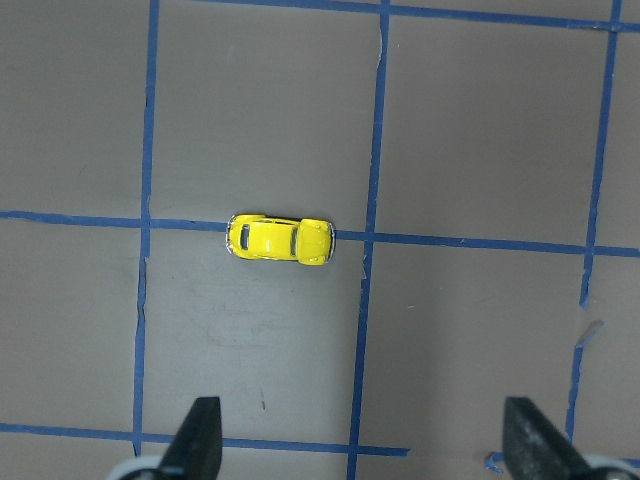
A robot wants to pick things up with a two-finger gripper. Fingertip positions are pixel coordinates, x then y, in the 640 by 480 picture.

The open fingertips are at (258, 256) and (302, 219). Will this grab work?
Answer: No

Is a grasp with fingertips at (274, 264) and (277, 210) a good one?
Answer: Yes

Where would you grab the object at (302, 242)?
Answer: [[278, 266], [283, 209]]

